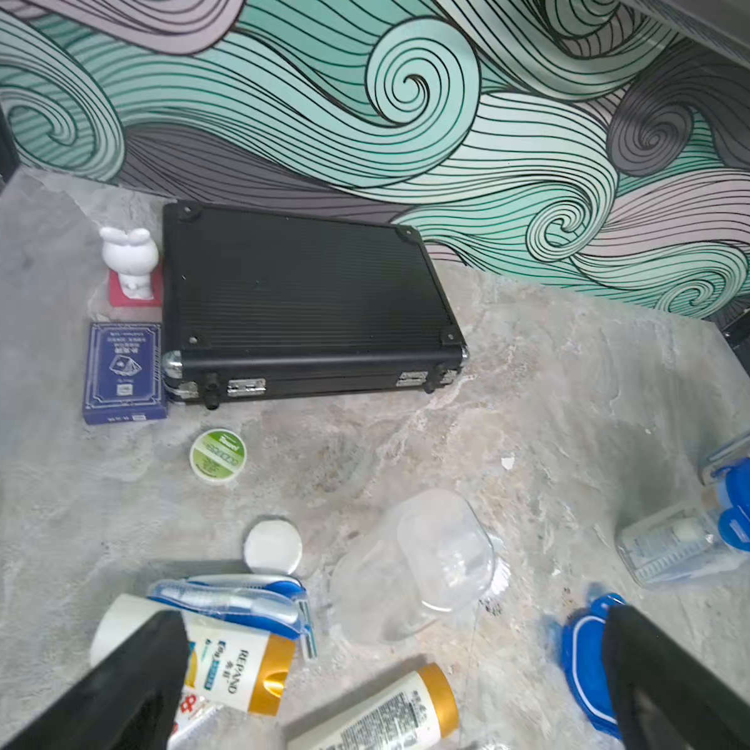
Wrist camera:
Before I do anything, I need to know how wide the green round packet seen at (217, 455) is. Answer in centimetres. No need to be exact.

Looks like 5 centimetres.

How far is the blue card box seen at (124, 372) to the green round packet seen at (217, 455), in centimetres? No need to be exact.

Somewhere around 10 centimetres.

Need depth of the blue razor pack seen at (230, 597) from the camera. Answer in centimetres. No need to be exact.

The blue razor pack seen at (230, 597) sits about 28 centimetres away.

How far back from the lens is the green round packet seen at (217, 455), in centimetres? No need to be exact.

37 centimetres or so.

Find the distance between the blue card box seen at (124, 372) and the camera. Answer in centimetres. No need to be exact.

Around 36 centimetres.

